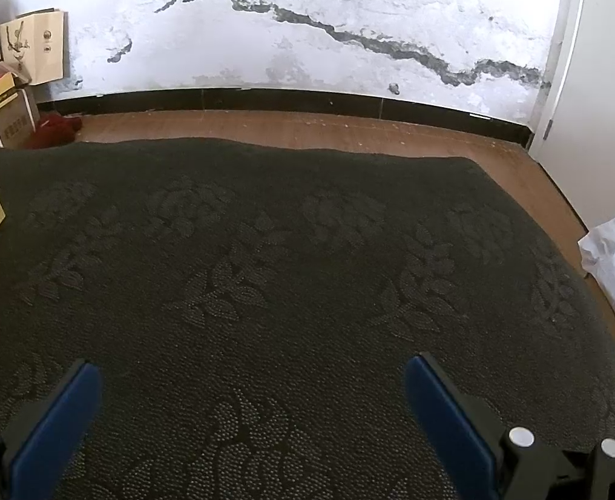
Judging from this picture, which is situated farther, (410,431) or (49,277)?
(49,277)

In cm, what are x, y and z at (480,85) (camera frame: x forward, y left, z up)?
(146.1, -82.2, 74.6)

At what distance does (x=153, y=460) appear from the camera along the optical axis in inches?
7.61

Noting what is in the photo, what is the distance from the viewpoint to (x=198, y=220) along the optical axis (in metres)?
0.357

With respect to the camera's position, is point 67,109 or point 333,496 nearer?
point 333,496

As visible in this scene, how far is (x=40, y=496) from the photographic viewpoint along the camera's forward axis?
0.177 feet

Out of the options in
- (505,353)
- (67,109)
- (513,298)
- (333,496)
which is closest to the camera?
(333,496)

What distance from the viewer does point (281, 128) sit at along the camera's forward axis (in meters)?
1.462

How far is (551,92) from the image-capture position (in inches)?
53.05

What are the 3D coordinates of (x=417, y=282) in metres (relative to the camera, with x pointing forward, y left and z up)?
(0.325, -0.100, -0.029)

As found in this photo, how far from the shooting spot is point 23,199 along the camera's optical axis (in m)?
0.361

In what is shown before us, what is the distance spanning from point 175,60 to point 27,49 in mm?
686

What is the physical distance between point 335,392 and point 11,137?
1619mm

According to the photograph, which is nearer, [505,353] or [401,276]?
[505,353]

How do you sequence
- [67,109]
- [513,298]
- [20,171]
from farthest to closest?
[67,109] > [20,171] > [513,298]

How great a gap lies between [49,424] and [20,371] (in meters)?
0.225

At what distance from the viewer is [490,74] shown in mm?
1421

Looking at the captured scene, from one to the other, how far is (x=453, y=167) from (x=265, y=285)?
0.334 m

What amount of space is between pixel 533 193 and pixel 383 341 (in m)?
1.418

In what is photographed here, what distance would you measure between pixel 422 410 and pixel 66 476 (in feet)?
0.737

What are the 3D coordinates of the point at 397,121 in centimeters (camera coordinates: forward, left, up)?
(159.8, -42.5, 58.0)

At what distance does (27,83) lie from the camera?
3.694 feet

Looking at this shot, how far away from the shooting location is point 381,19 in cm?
128.9
